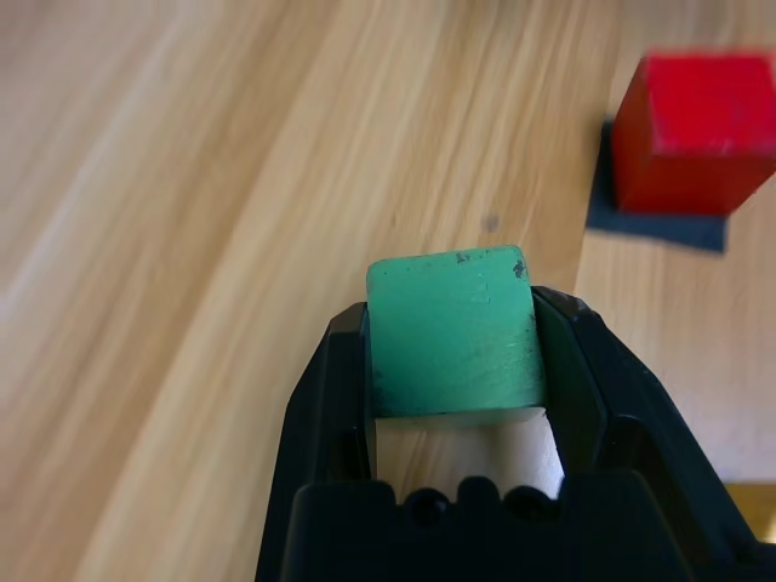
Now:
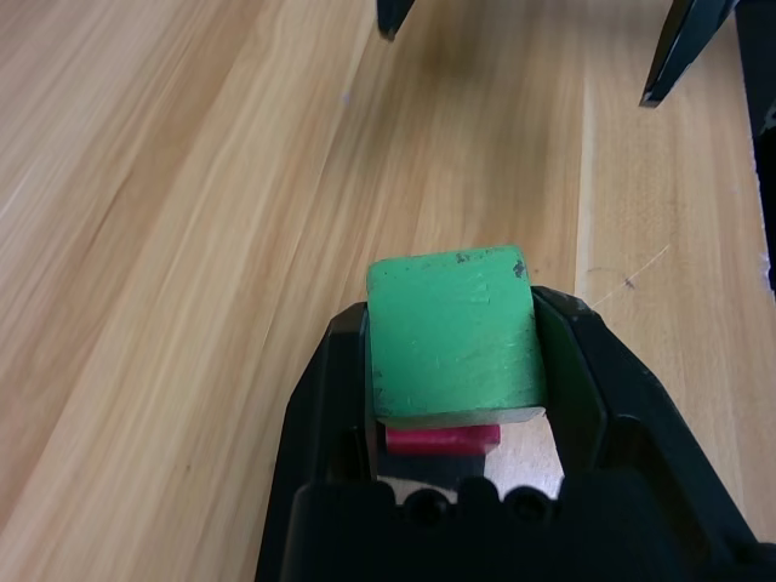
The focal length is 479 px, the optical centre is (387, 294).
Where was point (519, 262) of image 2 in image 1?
moved
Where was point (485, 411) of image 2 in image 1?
moved
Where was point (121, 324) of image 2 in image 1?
[318, 112]
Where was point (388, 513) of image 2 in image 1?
on the gripper
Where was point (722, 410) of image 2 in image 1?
out of view
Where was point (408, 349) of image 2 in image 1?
moved
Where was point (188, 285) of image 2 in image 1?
[384, 77]
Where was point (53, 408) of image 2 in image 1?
[257, 183]
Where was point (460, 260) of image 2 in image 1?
moved
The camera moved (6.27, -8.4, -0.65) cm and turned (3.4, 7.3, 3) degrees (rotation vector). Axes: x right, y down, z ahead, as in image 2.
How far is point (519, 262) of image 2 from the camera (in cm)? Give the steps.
In image 1: it moved, so can't triangulate
Depth by eye ≈ 12.6 cm
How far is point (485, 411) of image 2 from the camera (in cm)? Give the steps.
In image 1: it moved, so can't triangulate
Depth by eye ≈ 11.6 cm
